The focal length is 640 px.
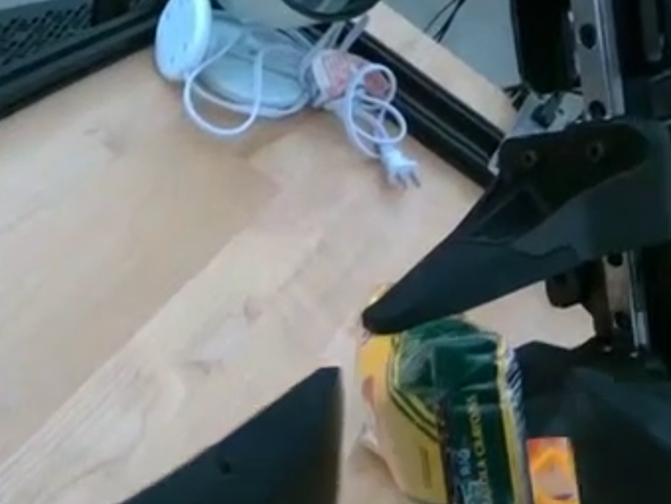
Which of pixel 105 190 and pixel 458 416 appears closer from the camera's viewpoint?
pixel 458 416

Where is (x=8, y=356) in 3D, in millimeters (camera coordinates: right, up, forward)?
(-167, -54, 344)

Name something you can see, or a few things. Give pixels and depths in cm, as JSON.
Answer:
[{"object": "box", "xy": [458, 439], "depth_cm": 11.7}]

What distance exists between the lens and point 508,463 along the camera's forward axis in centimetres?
11.8

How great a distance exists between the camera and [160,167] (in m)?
0.461

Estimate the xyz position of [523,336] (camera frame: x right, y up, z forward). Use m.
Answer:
(0.150, -0.067, 0.494)

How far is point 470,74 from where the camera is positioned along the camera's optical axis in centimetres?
70.4

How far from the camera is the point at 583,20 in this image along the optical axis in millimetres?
165

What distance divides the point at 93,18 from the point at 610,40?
52.6 centimetres

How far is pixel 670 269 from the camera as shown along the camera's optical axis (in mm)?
167

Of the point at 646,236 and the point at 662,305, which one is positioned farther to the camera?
the point at 662,305

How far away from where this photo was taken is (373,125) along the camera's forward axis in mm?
556

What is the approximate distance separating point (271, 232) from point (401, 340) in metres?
0.327

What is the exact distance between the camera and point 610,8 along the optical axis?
16.0cm

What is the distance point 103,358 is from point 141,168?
0.147 metres

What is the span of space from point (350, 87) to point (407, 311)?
0.410 metres

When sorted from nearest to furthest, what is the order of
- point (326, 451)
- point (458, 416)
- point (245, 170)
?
point (326, 451), point (458, 416), point (245, 170)

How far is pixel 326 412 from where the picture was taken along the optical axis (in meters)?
0.087
